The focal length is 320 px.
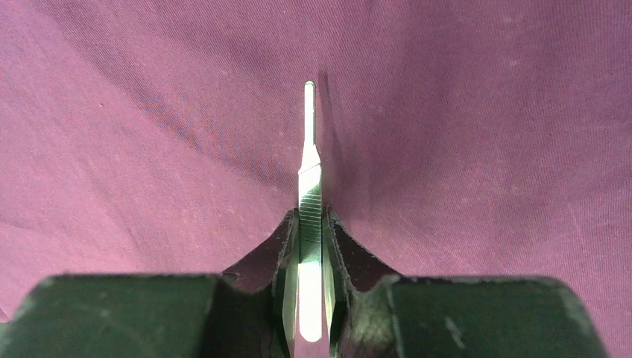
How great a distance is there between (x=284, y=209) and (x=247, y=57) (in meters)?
0.070

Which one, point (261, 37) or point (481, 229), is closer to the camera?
point (261, 37)

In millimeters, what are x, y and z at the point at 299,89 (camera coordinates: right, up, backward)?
(-5, 34, -121)

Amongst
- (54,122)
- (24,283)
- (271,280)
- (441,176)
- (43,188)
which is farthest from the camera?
(24,283)

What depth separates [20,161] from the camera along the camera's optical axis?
0.172 m

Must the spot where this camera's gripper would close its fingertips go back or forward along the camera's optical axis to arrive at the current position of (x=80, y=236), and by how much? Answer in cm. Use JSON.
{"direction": "forward", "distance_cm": 4.8}

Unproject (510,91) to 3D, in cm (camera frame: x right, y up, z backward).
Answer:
(6.5, 3.0, -10.7)

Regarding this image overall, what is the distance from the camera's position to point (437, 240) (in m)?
0.146

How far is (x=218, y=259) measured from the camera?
0.184m

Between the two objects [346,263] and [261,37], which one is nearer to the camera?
[346,263]

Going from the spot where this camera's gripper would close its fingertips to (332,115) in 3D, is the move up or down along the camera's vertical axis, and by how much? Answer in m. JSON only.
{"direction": "up", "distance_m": 0.041}

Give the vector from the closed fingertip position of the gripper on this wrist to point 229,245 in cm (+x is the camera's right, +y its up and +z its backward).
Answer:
(-4.5, -1.9, -2.7)

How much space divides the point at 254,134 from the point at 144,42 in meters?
0.054

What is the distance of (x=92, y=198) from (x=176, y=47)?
0.108 metres

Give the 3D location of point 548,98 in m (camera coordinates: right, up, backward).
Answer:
(0.078, 0.027, -0.106)

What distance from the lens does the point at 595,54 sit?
0.097 meters

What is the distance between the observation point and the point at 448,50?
10.4 cm

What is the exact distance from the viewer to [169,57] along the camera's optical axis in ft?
0.406

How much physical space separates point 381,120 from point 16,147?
0.612ft

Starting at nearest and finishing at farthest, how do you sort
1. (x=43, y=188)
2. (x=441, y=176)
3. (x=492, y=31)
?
(x=492, y=31)
(x=441, y=176)
(x=43, y=188)

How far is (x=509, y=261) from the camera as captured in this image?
145mm

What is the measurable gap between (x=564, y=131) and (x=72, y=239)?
0.854 feet

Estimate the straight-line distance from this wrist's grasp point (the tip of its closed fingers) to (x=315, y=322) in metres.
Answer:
0.050

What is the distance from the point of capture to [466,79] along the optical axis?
10.7 centimetres

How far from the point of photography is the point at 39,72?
13.9 centimetres

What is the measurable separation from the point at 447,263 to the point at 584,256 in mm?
55

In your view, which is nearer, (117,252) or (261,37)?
(261,37)
